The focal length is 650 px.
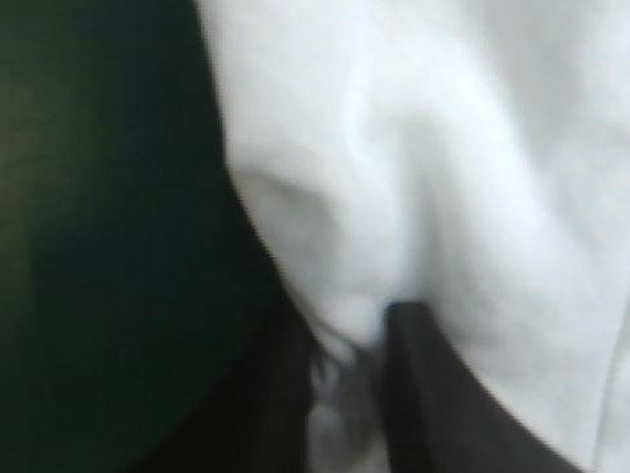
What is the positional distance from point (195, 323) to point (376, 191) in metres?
0.041

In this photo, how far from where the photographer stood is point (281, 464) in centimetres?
8.1

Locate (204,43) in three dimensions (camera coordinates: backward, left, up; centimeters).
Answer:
(-10.8, 1.8, 3.2)

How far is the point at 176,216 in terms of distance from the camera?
4.50 inches

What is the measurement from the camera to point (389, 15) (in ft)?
0.357

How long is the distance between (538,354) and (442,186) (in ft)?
0.125

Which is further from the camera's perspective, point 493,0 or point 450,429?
point 493,0

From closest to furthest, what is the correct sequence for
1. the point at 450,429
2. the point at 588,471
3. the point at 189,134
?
the point at 450,429 < the point at 189,134 < the point at 588,471

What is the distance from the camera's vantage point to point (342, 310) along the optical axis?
0.117 m

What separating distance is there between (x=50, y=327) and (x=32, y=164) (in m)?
0.029

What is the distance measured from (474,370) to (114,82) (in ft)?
0.268

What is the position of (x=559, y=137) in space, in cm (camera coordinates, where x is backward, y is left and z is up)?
(-11.7, -4.5, 1.8)

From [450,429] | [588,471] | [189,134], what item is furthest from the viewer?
[588,471]

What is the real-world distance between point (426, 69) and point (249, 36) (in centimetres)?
3.1

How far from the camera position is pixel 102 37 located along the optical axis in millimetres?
103

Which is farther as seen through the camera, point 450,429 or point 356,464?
point 356,464

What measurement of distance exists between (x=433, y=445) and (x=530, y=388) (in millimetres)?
61

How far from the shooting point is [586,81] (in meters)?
0.114

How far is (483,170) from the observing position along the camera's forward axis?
11.5 cm

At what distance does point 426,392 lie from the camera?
0.087 m

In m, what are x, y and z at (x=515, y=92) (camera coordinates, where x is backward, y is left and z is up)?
(-0.115, -0.036, 0.026)

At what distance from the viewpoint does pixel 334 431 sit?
0.407 ft
